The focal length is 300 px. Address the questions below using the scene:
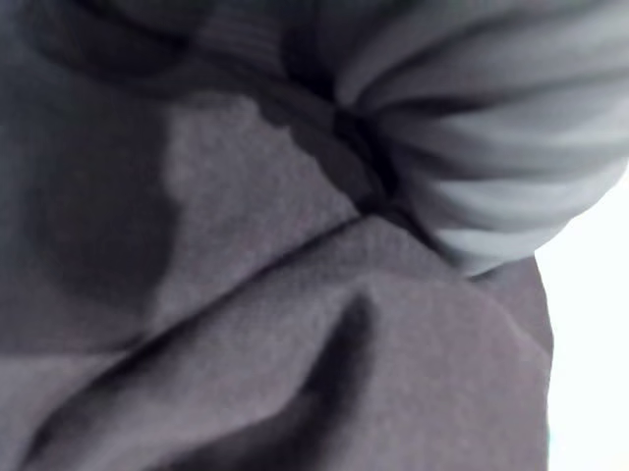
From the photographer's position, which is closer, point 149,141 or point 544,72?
point 544,72

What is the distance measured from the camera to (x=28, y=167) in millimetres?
62

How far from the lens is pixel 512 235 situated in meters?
0.075

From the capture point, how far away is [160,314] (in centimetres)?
6.0

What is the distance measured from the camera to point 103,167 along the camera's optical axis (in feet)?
0.219

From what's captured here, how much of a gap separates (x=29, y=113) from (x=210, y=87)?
1.58 inches

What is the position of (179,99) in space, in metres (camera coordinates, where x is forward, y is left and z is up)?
(0.077, 0.037, 0.038)

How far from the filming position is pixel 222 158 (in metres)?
0.074

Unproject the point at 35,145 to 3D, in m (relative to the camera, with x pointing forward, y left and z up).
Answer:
(0.063, 0.062, 0.021)

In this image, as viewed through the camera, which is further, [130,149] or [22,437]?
[130,149]

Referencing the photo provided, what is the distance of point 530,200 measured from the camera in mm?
68

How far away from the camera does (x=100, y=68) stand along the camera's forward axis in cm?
7.4

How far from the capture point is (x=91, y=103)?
7.1 cm

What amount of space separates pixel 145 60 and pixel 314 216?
6.0 centimetres

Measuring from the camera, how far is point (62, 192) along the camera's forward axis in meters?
0.062

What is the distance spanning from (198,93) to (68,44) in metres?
0.031

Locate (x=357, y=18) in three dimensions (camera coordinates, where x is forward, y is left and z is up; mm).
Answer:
(58, -7, 44)

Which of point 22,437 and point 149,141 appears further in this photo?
point 149,141

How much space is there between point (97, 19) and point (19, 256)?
0.061 meters

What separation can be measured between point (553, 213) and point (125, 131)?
10.4 centimetres

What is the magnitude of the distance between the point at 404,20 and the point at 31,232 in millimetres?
81
